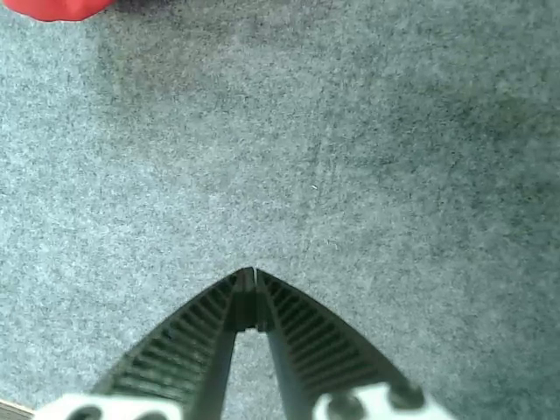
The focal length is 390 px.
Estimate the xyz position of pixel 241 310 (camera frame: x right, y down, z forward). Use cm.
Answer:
(-1.1, 3.1, 12.2)

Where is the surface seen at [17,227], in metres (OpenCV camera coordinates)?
(-0.189, 0.011, 0.286)

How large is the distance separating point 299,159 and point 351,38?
7.8 cm

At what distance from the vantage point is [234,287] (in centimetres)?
12.4

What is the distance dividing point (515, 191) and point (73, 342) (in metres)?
0.317

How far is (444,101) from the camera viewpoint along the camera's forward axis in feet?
0.773

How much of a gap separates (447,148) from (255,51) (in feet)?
0.436

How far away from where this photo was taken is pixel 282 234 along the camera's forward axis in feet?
0.853

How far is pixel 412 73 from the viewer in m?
0.236

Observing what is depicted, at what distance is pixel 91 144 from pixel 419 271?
0.768ft

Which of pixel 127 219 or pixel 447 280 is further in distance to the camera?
pixel 127 219

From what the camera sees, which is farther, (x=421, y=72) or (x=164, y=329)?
(x=421, y=72)

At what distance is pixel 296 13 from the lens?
0.794 ft

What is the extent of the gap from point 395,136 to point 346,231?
2.59 inches

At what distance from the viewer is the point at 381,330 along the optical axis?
0.843 ft

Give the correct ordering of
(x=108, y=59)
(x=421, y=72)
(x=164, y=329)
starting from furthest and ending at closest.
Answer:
(x=108, y=59), (x=421, y=72), (x=164, y=329)

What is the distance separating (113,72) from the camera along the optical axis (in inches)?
10.37

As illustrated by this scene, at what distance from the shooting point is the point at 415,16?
23.3 centimetres

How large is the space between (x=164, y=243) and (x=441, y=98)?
20.0cm

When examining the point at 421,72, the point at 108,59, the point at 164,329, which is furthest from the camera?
the point at 108,59

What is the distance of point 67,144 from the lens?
0.899 feet

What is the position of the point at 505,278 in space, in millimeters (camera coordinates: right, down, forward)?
(140, 42, 245)

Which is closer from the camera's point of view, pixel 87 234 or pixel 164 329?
pixel 164 329
